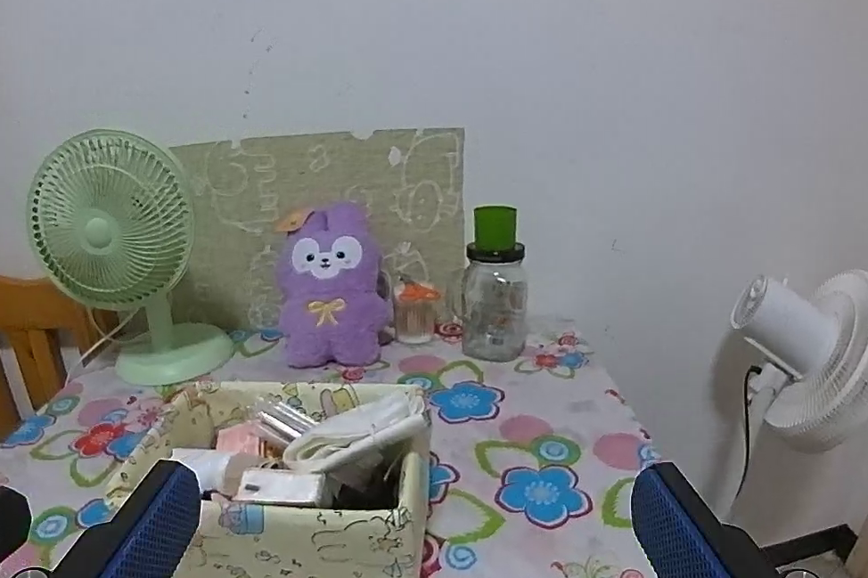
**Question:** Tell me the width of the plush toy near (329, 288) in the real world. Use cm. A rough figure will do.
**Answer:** 13 centimeters.

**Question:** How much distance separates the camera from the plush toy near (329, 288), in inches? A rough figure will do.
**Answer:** 27 inches.

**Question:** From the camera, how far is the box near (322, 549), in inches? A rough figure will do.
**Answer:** 11 inches.

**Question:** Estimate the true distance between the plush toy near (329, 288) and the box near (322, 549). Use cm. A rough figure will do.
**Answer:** 42 centimeters.

